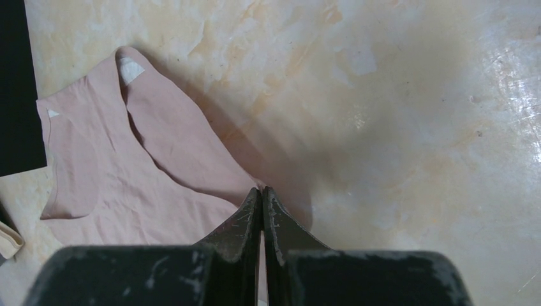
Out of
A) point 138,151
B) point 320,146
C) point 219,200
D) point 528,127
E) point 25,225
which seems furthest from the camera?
point 25,225

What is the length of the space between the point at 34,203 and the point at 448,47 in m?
0.509

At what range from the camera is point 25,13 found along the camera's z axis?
0.910 feet

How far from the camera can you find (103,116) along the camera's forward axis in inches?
9.74

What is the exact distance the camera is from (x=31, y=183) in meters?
0.376

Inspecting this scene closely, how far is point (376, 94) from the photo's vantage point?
0.132 meters

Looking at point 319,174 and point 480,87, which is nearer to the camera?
point 480,87

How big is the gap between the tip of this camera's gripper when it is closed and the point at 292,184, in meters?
0.025

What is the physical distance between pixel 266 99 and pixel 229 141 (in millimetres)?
40

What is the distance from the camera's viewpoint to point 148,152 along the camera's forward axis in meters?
0.228

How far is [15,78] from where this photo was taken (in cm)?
28.5

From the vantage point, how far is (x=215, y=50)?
0.173 metres

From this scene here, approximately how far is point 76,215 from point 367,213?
0.326 m

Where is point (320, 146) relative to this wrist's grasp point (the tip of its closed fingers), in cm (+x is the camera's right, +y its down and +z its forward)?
(3.1, -2.5, 0.4)

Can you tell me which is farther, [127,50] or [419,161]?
[127,50]

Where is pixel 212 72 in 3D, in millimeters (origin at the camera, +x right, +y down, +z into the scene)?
(-38, -53, 179)

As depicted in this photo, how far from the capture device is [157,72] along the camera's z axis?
0.654ft

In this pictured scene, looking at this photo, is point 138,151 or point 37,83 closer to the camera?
point 138,151

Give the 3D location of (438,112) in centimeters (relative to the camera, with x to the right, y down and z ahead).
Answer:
(7.4, -1.9, 12.1)

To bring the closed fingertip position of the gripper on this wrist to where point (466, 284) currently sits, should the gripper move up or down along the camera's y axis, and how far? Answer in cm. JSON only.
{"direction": "down", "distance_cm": 4.2}

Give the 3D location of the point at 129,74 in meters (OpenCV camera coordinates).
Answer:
(-0.113, -0.064, 0.218)

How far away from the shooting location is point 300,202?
167 millimetres

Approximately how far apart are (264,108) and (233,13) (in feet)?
0.190

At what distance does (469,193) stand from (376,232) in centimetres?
4.8

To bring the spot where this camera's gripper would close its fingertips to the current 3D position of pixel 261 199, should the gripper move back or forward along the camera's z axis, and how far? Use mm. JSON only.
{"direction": "back", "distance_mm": 24}

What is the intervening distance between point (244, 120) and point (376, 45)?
0.086 meters

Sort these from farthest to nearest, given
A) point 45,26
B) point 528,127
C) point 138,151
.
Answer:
1. point 45,26
2. point 138,151
3. point 528,127
